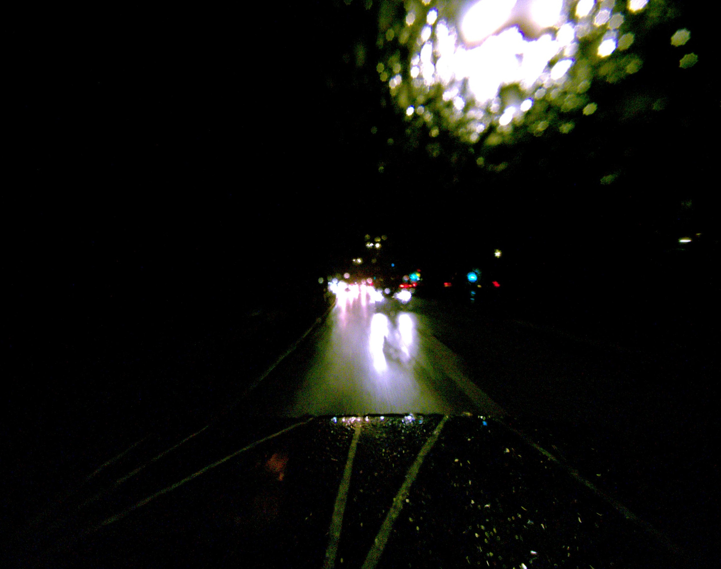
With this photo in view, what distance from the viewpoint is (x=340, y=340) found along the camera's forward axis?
292 inches

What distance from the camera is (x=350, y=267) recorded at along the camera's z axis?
6962 centimetres

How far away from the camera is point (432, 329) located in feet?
28.3

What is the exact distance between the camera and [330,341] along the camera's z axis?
24.1ft

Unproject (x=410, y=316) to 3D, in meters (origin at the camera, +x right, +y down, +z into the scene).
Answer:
(2.31, 1.40, 11.95)

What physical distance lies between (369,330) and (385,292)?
6381 mm

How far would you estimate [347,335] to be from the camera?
8.07m

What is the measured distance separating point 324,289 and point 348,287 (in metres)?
21.9

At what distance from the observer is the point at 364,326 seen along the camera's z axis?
9.53 m

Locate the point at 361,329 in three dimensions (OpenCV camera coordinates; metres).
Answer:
(-0.02, 1.49, 8.91)

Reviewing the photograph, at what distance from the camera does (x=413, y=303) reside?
18192 mm

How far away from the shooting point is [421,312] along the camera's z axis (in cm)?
1337

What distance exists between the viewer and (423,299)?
67.2 feet

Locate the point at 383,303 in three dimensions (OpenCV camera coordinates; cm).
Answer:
(125, 96, 1498)
